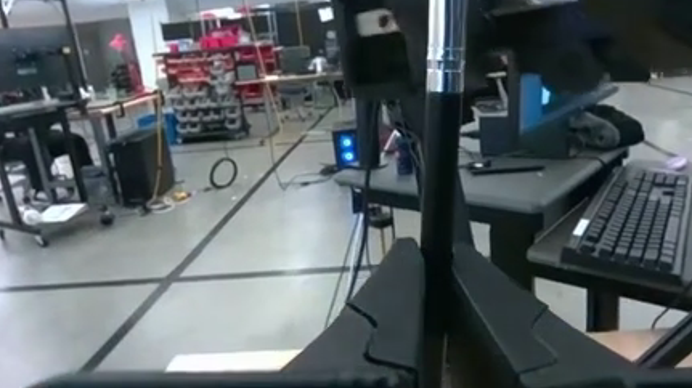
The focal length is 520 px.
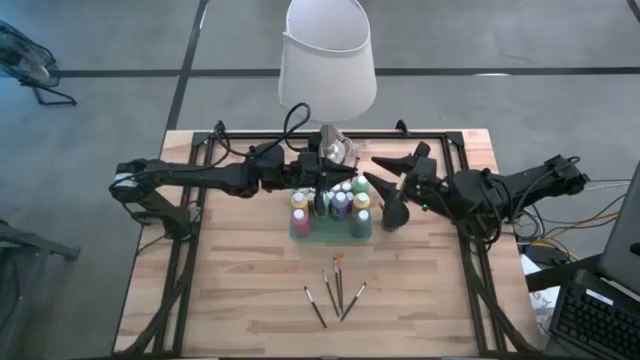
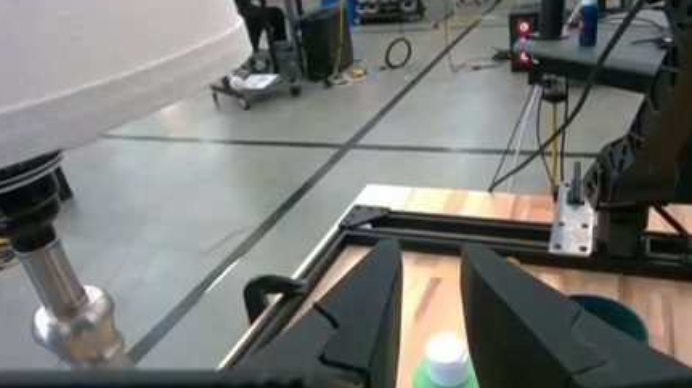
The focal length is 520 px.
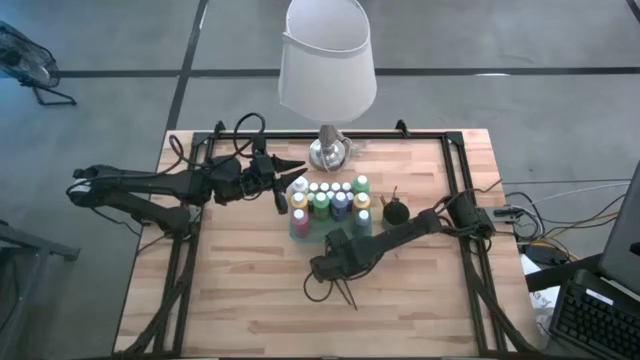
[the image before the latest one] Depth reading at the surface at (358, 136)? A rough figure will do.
About 3.4 m
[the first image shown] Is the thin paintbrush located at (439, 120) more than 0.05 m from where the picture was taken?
Yes
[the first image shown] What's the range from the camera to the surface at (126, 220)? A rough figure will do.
About 4.1 m
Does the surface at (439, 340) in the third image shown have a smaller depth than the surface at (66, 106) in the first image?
Yes
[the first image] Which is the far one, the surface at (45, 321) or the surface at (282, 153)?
The surface at (282, 153)
